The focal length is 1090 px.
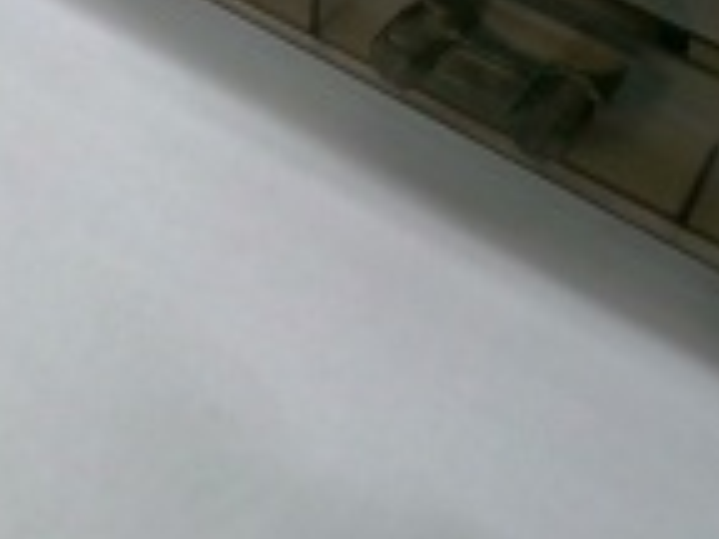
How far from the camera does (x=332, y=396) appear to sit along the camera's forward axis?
0.158 metres

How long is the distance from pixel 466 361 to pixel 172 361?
0.144ft

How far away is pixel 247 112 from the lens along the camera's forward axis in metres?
0.189

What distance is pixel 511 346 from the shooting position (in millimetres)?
165

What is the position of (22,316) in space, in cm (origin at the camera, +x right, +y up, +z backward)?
(-5.1, -0.7, -16.3)

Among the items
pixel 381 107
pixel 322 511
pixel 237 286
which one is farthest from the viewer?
pixel 381 107

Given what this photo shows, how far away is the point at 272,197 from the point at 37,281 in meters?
0.040

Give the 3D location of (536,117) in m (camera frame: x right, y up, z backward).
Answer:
(0.026, 0.023, -0.166)

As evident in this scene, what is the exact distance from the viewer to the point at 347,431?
0.509 feet

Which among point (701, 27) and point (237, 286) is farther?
point (237, 286)

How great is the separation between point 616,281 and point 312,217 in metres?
0.049

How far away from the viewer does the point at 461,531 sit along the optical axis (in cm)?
14.8

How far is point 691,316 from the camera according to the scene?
0.170 m

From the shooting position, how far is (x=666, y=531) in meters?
0.150

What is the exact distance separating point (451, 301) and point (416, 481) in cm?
3.1

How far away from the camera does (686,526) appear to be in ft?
0.493

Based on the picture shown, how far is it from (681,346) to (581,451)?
0.081ft

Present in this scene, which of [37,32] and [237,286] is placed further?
[37,32]

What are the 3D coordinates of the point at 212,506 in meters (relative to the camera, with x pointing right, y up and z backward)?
(-0.020, -0.032, -0.147)

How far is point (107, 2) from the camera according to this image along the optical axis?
0.204 meters

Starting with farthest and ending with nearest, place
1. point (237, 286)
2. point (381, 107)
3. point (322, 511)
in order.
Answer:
1. point (381, 107)
2. point (237, 286)
3. point (322, 511)

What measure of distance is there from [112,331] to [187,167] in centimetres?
3.4

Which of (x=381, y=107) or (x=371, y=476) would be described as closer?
(x=371, y=476)
